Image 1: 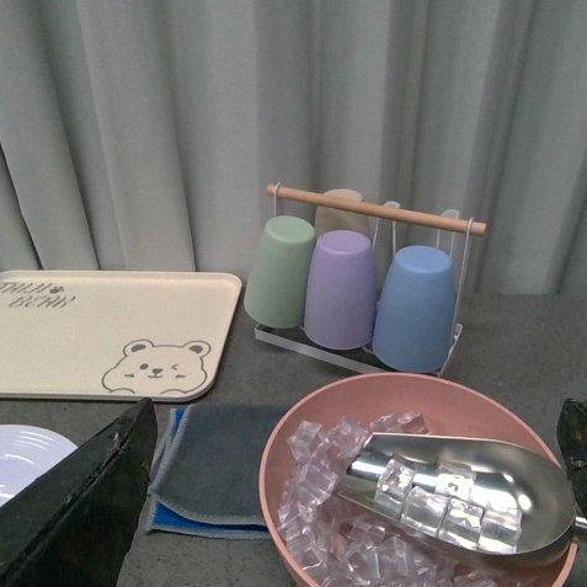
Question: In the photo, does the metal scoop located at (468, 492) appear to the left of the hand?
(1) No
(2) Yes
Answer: 1

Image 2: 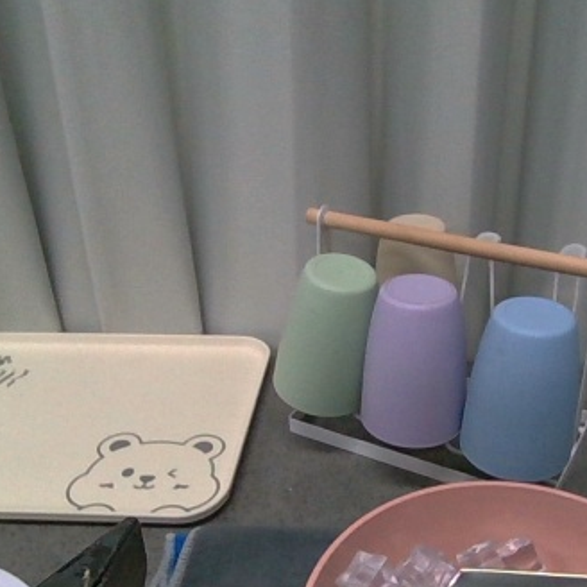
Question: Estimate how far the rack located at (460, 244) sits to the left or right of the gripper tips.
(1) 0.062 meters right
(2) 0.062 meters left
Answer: 1

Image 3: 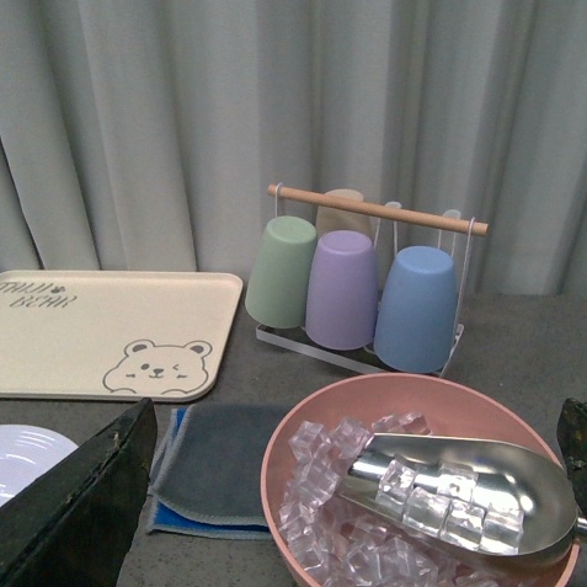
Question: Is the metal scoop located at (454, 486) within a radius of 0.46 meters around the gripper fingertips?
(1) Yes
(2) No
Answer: 1

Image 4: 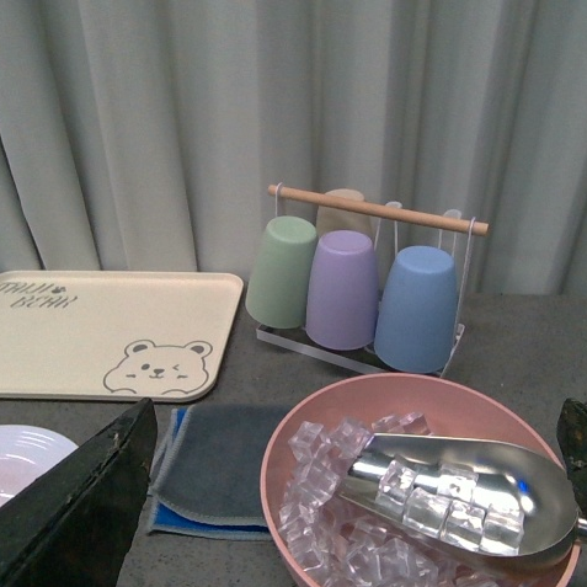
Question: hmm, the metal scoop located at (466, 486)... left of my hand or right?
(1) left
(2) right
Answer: 2

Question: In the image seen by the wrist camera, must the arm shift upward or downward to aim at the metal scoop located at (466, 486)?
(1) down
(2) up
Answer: 1

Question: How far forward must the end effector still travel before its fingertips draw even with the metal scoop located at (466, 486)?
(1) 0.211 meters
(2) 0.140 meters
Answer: 2

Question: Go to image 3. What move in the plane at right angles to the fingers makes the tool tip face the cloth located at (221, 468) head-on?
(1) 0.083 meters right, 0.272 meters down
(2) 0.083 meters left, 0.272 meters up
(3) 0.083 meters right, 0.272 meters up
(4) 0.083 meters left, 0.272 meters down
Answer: 4

